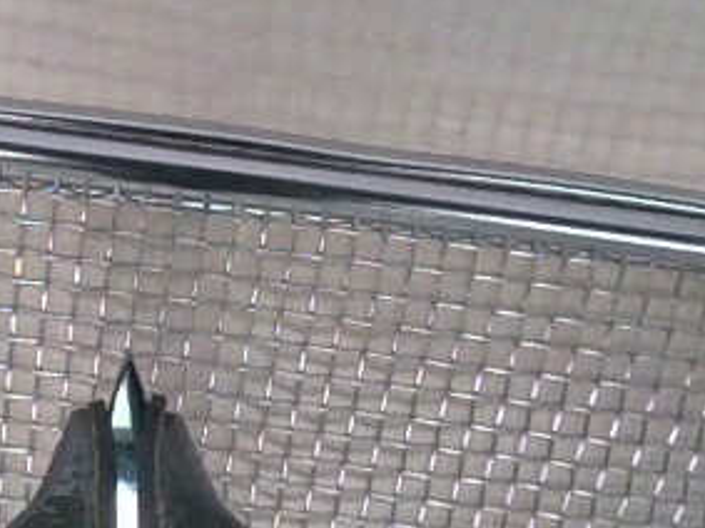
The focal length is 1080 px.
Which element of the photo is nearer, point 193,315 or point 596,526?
point 193,315

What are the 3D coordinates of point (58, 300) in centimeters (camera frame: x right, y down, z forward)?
(-5.1, 0.6, 18.1)

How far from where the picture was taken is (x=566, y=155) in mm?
189

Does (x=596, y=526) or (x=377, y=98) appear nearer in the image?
(x=377, y=98)

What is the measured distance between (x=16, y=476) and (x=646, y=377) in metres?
0.113

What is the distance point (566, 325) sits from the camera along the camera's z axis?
0.196m

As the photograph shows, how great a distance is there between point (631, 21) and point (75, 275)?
99mm

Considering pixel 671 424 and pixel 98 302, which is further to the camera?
pixel 671 424

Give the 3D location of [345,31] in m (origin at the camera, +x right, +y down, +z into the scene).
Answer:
(-0.002, -0.037, 0.178)

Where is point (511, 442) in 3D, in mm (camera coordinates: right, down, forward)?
(27, 32, 200)

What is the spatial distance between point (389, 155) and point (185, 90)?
0.035m

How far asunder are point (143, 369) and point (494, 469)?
66 millimetres

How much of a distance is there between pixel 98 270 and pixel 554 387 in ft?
0.271

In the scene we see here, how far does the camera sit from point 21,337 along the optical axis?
7.14 inches

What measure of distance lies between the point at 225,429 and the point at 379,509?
3.2 centimetres

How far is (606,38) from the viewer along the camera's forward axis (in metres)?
0.185

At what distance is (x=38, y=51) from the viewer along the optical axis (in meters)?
0.170

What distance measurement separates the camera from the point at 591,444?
0.663ft

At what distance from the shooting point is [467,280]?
0.191 metres

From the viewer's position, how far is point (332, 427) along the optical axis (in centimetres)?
19.4

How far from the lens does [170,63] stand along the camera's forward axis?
0.174 meters
